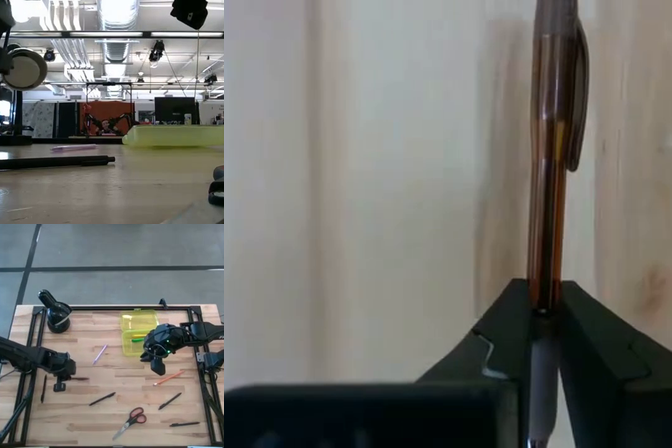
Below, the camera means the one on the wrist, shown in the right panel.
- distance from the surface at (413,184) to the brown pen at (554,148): 64 mm.
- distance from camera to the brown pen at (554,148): 91 mm.
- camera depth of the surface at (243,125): 144 mm.
